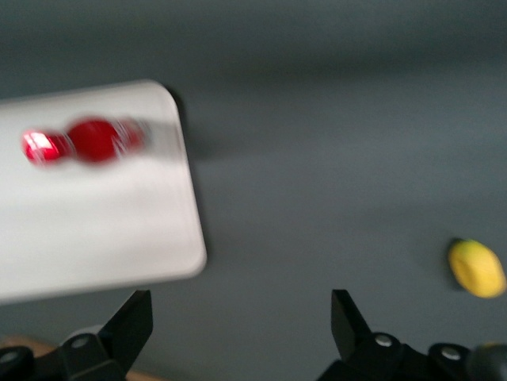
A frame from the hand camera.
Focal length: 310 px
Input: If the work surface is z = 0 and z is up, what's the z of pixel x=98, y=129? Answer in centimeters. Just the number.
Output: 11.5
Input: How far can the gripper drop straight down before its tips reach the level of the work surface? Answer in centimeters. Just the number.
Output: 27.3
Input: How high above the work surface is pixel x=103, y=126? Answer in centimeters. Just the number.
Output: 10.6
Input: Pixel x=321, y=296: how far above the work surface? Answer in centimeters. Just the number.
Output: 0.0
